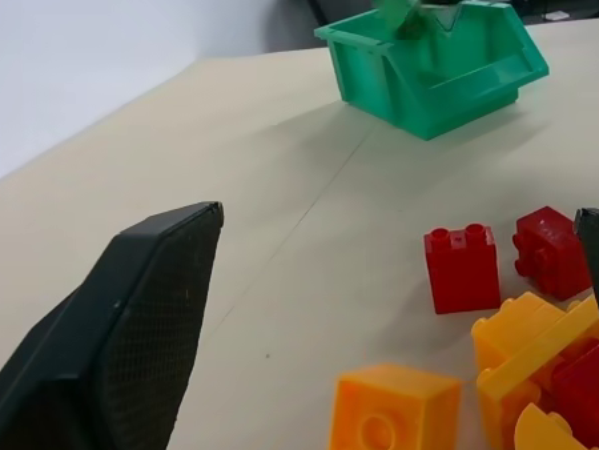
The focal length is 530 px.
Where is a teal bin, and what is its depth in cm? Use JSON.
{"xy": [483, 72], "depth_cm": 44.5}
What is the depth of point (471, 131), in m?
0.452
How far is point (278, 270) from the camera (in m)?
0.326
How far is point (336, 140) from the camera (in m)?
0.496
